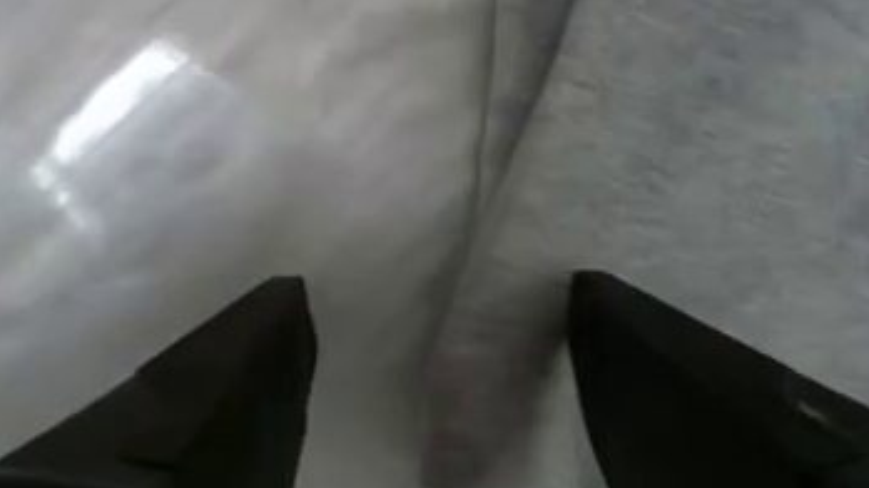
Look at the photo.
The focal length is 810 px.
How far does the hand need to go straight ahead to be even with the grey cloth located at 832,143? 2.9 cm.
If I wanted my jaws lined up with the grey cloth located at 832,143, how far would I slide sideways? 6.8 cm right.
Vertical offset of the grey cloth located at 832,143 w.r.t. gripper axis, tool frame. 1.5 cm up.
